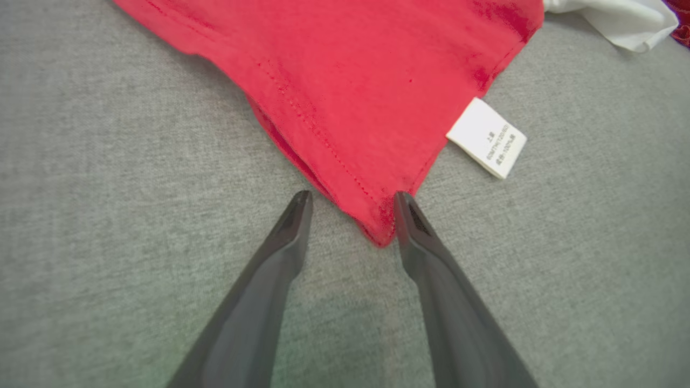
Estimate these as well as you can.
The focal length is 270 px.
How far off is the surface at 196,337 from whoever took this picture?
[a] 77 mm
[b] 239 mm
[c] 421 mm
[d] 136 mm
[a]
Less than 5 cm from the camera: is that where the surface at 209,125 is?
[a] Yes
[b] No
[b]
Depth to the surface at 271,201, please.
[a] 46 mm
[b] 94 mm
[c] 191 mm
[b]
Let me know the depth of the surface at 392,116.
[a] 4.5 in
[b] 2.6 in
[a]
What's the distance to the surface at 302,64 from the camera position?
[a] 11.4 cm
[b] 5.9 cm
[a]
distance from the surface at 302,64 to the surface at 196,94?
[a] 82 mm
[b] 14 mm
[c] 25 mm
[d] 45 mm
[d]
